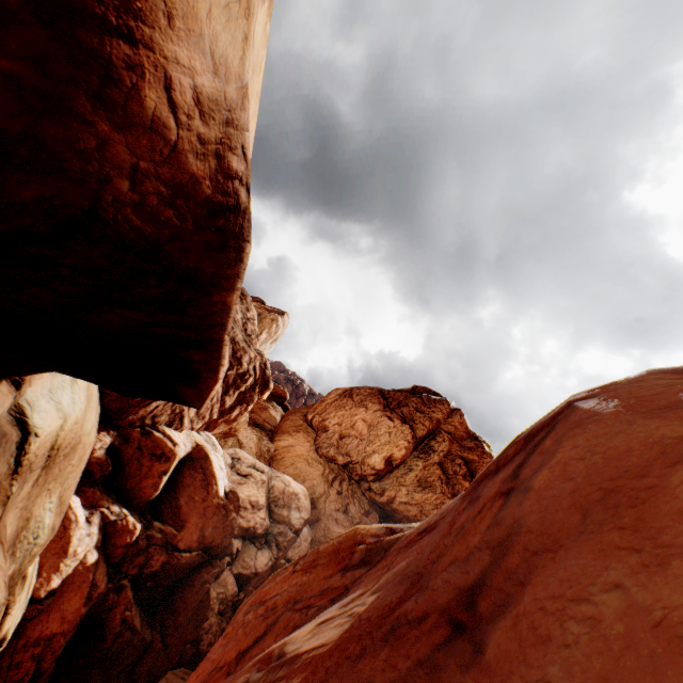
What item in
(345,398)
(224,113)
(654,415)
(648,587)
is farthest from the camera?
(345,398)

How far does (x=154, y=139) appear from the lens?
42.8 inches

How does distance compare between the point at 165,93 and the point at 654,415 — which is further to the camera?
the point at 654,415

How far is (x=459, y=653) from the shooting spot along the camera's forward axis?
7.34 feet

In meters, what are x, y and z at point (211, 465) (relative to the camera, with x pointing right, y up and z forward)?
(-7.08, -6.79, 18.66)

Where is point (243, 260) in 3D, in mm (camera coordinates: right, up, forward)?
(-517, 427, 1809)

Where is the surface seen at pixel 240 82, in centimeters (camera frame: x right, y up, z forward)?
(-39, 101, 133)

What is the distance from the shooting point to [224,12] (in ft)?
3.78

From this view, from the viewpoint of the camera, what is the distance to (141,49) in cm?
93

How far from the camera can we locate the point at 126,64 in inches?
35.5

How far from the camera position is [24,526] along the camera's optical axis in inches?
149

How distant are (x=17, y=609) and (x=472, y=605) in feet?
24.8

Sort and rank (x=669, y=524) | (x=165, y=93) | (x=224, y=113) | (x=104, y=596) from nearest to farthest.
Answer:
(x=165, y=93)
(x=224, y=113)
(x=669, y=524)
(x=104, y=596)

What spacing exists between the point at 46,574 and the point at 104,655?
504 centimetres

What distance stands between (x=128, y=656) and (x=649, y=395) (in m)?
21.8

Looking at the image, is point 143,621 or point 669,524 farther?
point 143,621

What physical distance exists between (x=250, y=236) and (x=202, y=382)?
4.72 ft

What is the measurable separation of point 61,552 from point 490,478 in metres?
15.3

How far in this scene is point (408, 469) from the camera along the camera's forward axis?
34625mm

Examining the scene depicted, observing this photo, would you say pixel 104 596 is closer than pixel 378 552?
No

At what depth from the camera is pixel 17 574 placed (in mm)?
3887

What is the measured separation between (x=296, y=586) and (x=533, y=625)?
7567 millimetres

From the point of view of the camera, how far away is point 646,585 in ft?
4.98
